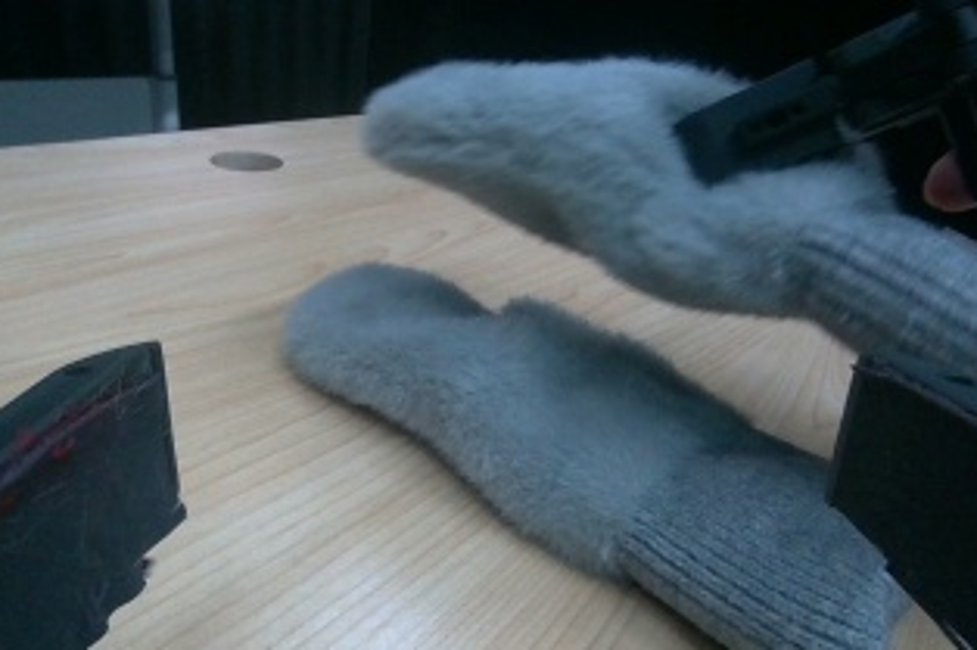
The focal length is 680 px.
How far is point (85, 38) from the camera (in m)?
1.407
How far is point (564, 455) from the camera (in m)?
0.193
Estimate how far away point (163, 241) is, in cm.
34.5
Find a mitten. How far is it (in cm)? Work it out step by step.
Pixel: (630, 471)
Opposite edges: (330, 278), (887, 636)
Size in pixels = √((887 - 330)² + (636 - 278)²) = 662 px
True size ≈ 19.9 cm
Distance from the camera = focal length · true size / size in pixels = 680 · 19.9 / 662 = 20.4 cm
